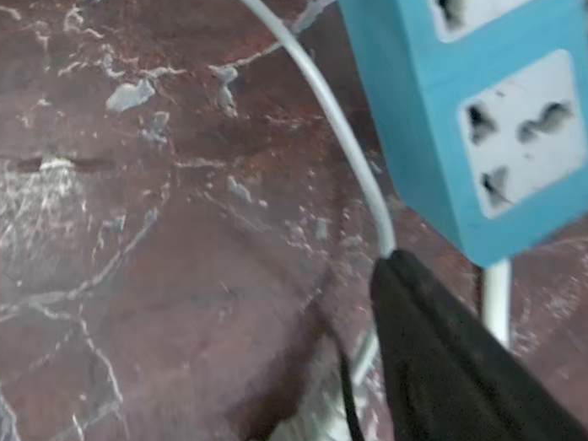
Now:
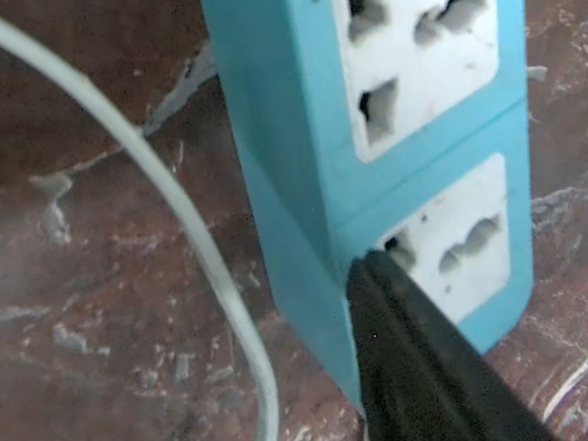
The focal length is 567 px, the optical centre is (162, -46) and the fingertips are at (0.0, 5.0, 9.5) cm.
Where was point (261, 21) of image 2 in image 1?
out of view
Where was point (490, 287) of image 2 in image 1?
[569, 165]
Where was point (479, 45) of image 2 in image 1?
out of view
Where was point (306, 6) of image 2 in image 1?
out of view
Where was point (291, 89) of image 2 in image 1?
out of view
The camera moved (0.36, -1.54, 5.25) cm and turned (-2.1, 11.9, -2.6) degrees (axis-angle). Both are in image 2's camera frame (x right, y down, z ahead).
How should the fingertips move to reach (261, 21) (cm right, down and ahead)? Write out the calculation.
In image 1: out of view, so can't triangulate
Depth by eye: about 8.9 cm
Right of the camera = (x - centre x) * depth / focal length = (261 - 162) * 8.9 / 567 = 1.6 cm
Down from the camera = (y - centre y) * depth / focal length = (21 - (-46)) * 8.9 / 567 = 1.1 cm
Offset = (right, down, depth) - fingertips = (1.6, 1.1, 8.9) - (0.0, 5.0, 9.5) = (1.6, -3.9, -0.6) cm
If I closed now, would that point be between the fingertips? no
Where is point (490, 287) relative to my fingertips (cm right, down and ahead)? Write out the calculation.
In image 1: (569, 165)
Lens distortion: small
Without the rotation = (569, 165) rotated by (2.1, -11.9, 2.6) degrees = (400, 133)
Disparity in y = 133 - 287 = -154 px
Pixels from centre = 133 - (-46) = 179 px
Depth = (focal length * move down - pixels from centre * move ahead) / disparity = (567 * (-1.54) - 179 * 5.25) / (-154) = (-873.18 - 939.75) / (-154) = -1812.93 / (-154) = 11.8 cm
Right of the camera: about 6.8 cm
Down from the camera: about 6.5 cm
Offset = (right, down, depth) - fingertips = (6.8, 6.5, 11.8) - (0.0, 5.0, 9.5) = (6.8, 1.5, 2.3) cm
If I closed now, would that point be between the fingertips? no
